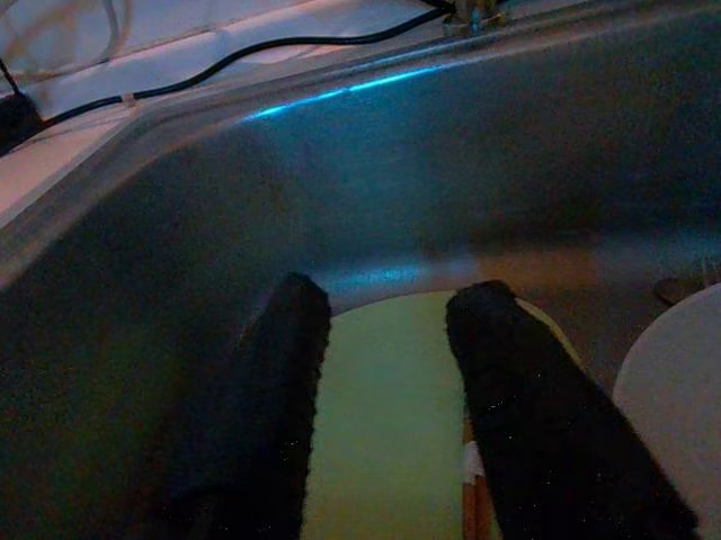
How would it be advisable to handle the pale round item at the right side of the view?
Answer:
Grip it gently by its rim
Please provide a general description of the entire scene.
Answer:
The photo looks into a metal basin, with two dark gripper fingers reaching in from the bottom edge. Between and behind the fingers is a pale green item with a rounded edge, and part of a pale round item is visible at the right. A black cable runs along the light-coloured surface beyond the basin's rim.
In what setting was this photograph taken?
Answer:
Inside a metal sink
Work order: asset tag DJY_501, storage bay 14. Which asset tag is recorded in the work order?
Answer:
DJY_501
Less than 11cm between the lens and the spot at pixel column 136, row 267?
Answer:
no
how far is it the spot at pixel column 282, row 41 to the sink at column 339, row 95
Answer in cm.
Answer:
roughly 10.2cm
